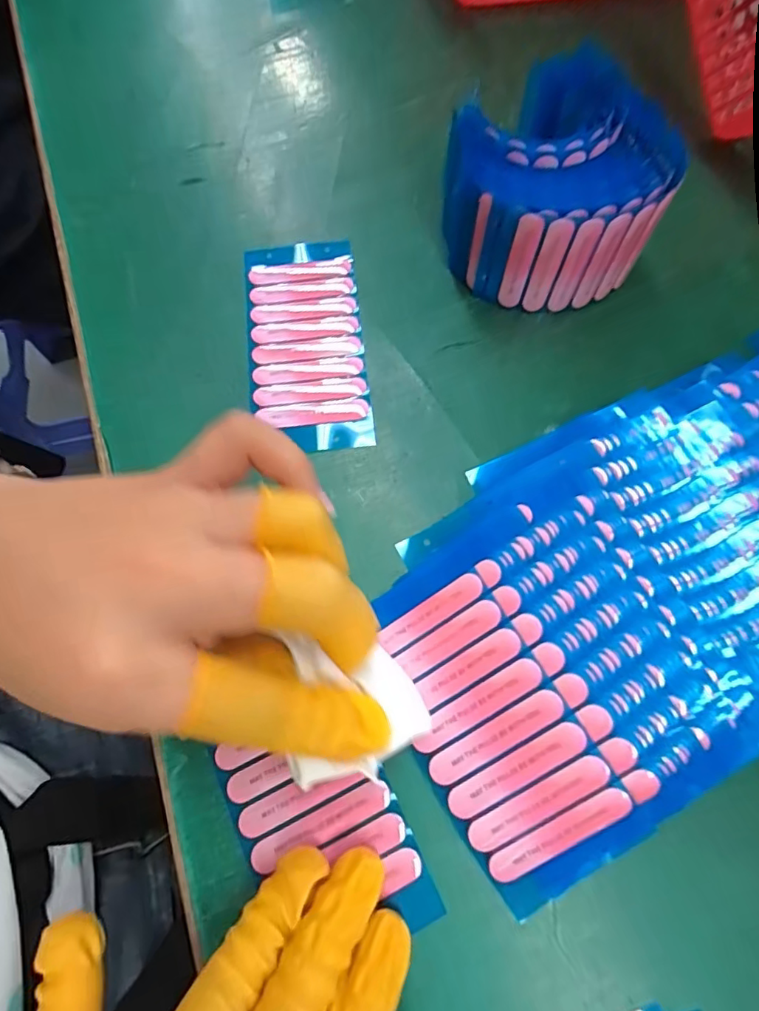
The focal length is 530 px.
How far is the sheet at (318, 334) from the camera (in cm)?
25.2
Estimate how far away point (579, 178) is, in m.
0.213
